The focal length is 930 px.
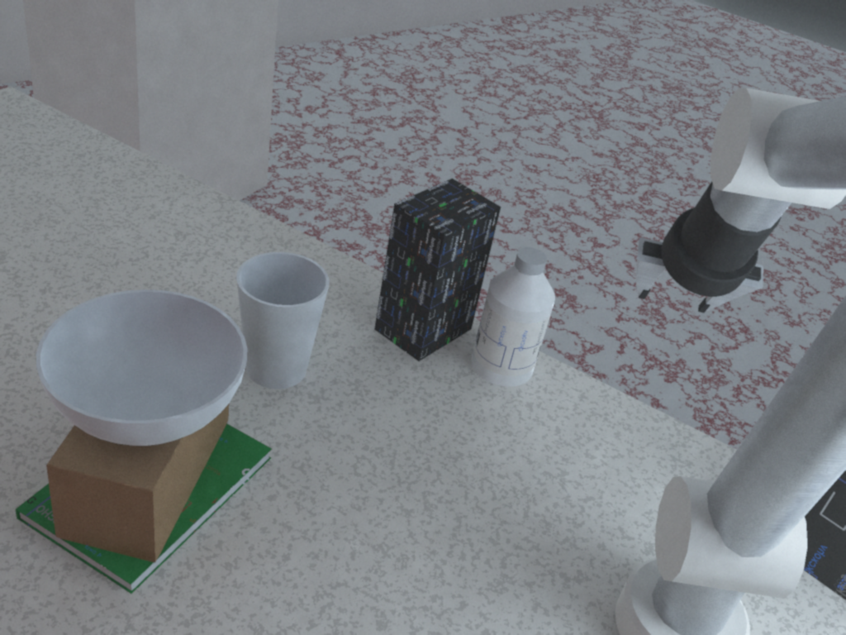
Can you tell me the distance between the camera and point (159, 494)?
0.702m

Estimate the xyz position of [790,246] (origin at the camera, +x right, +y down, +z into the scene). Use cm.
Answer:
(119.6, -23.0, 304.4)

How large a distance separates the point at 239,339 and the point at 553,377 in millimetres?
394

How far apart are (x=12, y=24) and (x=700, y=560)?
298.3cm

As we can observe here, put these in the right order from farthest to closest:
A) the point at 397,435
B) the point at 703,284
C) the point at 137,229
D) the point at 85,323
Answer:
the point at 137,229 > the point at 397,435 > the point at 703,284 > the point at 85,323

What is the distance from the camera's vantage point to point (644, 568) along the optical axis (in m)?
0.781

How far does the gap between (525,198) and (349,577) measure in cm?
236.5

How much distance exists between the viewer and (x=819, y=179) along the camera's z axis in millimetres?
615

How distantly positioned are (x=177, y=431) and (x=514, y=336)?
386mm

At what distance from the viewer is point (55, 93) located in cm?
234.7

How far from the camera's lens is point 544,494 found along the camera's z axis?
2.873 ft

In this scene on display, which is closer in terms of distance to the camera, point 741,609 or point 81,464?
point 81,464

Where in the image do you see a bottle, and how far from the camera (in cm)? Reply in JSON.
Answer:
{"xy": [514, 321], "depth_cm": 93.4}

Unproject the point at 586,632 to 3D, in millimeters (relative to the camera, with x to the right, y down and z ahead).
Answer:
(134, 257, 765)

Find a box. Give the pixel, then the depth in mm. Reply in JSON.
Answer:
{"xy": [434, 267], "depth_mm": 922}

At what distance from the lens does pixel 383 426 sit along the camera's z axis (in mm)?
913

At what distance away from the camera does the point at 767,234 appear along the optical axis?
771 mm

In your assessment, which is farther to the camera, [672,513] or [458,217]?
[458,217]

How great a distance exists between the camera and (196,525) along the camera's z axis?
0.782 m
